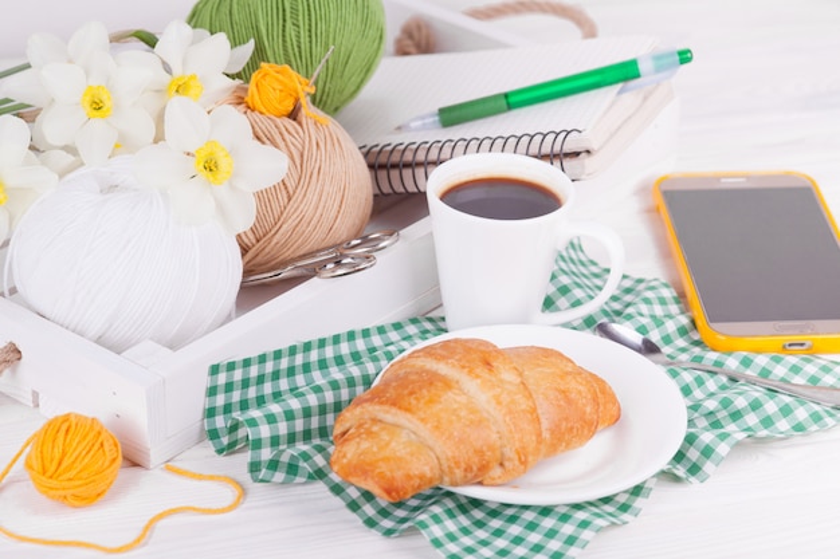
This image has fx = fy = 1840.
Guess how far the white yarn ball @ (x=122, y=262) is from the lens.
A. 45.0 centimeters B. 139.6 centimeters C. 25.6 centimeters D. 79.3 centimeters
D
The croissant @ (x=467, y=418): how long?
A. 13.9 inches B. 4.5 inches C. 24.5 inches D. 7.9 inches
B
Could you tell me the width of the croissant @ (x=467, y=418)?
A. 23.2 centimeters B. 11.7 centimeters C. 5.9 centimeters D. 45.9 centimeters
C
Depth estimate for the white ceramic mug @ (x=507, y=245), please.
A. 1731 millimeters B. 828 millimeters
B
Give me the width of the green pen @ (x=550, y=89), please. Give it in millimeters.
9 millimeters
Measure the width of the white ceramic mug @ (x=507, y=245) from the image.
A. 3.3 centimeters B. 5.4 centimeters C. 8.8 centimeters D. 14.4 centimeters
C
